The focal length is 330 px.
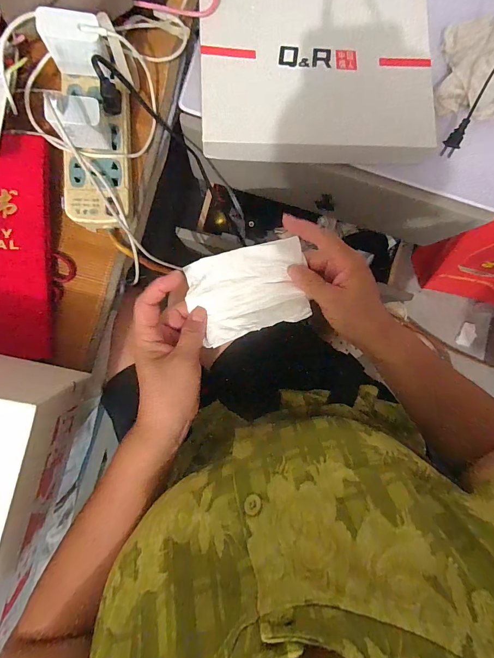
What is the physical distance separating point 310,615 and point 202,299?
0.245 meters

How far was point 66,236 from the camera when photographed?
39.8 cm

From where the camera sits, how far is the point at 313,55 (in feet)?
1.216

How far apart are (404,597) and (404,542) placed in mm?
25

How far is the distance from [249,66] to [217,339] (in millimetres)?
336

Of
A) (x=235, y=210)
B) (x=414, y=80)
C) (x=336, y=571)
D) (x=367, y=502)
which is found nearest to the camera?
(x=336, y=571)

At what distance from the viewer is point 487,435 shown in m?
0.328

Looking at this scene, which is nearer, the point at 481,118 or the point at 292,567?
the point at 292,567

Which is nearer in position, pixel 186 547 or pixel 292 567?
pixel 292 567

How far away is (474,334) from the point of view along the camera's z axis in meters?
0.886

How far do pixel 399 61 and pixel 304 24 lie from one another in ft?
0.426

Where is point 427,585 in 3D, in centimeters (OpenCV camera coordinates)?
(9.3, 12.9, 17.6)

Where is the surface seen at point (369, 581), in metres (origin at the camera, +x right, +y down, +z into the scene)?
(0.068, 0.134, 0.188)

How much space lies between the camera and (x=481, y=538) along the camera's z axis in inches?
7.10

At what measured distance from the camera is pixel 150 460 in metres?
0.310

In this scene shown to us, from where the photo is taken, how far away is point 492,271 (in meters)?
0.766

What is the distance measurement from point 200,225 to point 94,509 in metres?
0.484

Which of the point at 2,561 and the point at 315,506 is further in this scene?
the point at 2,561

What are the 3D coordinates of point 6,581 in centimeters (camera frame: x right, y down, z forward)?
(-21.0, 21.9, 33.1)

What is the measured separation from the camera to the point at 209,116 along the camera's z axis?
0.366 metres

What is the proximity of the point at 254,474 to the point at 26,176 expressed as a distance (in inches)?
15.45

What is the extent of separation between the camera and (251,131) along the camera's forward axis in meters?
0.372

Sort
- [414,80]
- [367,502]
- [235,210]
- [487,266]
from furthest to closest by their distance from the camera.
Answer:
1. [487,266]
2. [235,210]
3. [414,80]
4. [367,502]
